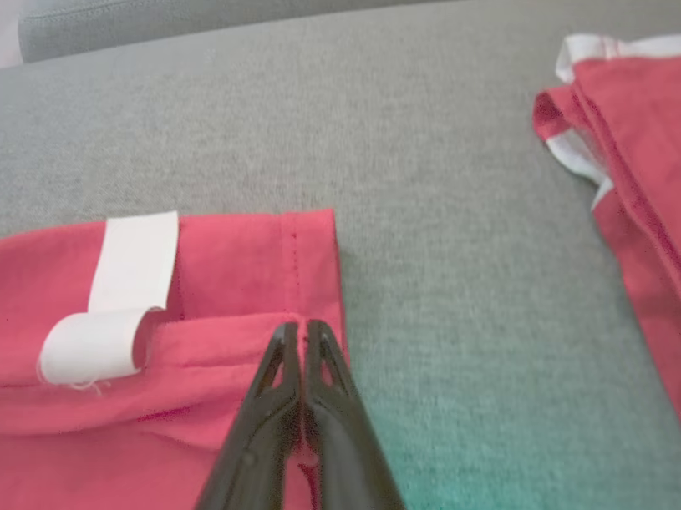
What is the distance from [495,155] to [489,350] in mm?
82

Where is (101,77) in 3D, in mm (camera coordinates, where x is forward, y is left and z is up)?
(243, 143, 107)

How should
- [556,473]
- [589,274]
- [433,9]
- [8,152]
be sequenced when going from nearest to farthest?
[556,473]
[589,274]
[8,152]
[433,9]

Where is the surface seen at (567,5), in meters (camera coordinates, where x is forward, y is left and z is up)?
(0.258, -0.128, 0.141)

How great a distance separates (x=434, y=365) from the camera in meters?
0.12

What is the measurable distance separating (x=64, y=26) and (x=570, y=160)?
501mm

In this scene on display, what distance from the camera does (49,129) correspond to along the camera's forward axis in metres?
0.21

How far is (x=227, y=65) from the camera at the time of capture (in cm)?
23.3

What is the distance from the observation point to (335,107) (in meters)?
0.20

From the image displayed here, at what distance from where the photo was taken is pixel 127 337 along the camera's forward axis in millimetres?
102

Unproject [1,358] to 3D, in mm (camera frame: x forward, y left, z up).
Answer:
(104, 97, -29)

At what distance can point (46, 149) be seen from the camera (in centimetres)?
19.7

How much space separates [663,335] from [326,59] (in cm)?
19.1

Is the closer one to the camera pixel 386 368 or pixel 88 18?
pixel 386 368

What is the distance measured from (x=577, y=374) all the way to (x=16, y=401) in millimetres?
160

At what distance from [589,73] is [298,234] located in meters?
0.12

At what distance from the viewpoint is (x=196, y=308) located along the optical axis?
123mm

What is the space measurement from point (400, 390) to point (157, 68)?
22.8 centimetres

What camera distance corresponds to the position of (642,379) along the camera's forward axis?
0.12 metres

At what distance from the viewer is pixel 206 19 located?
417 mm

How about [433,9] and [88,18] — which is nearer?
[433,9]

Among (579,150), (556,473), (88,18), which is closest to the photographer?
(556,473)

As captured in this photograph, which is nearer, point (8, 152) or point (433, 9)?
point (8, 152)
